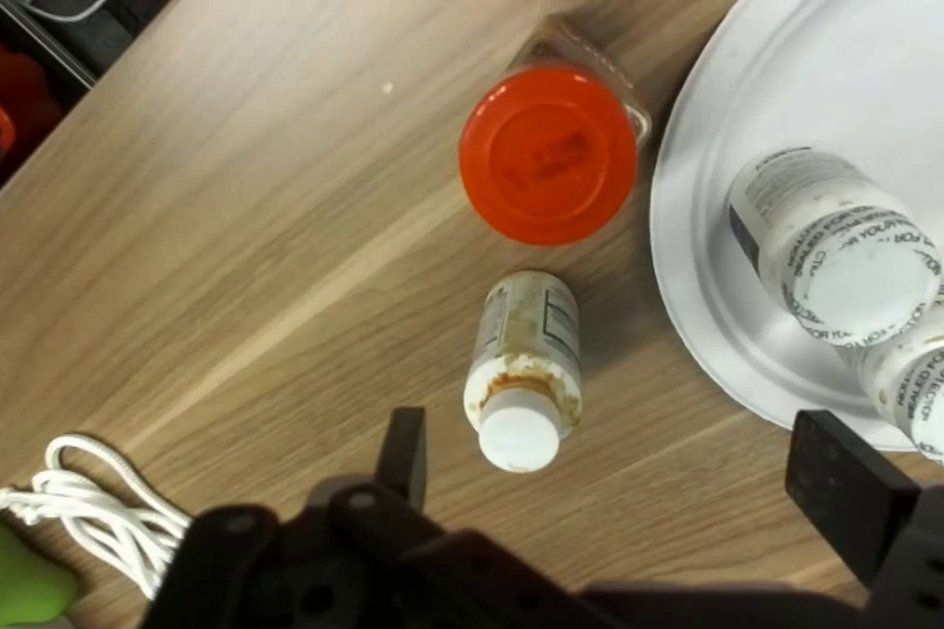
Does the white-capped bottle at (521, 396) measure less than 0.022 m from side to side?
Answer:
no
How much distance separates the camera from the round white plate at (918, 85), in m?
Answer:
Roughly 0.240 m from the viewpoint.
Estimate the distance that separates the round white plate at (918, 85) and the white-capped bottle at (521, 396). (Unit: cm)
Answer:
The distance is about 17.8 cm.
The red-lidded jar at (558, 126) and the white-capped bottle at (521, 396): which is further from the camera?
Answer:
The white-capped bottle is deeper.
